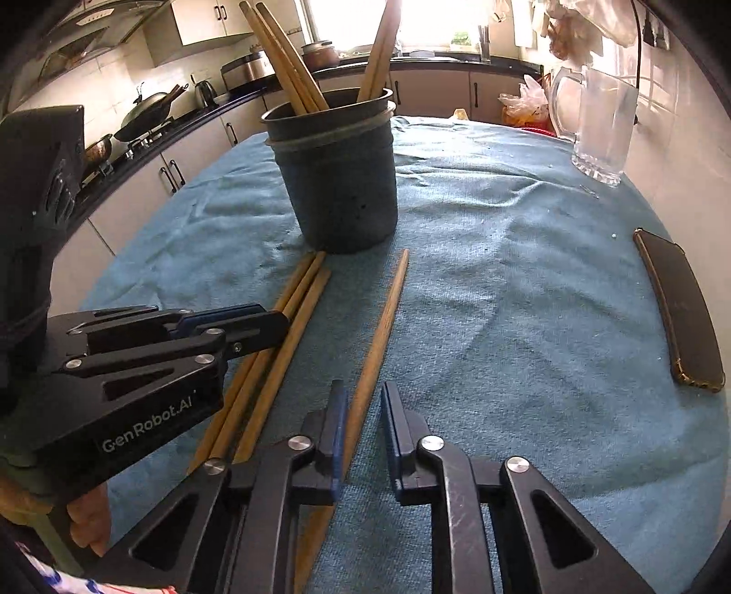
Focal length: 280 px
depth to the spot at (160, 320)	11.7 centimeters.
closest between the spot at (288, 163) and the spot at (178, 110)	The spot at (288, 163).
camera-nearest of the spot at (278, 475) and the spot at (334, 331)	The spot at (278, 475).
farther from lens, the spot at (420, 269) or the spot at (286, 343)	The spot at (420, 269).
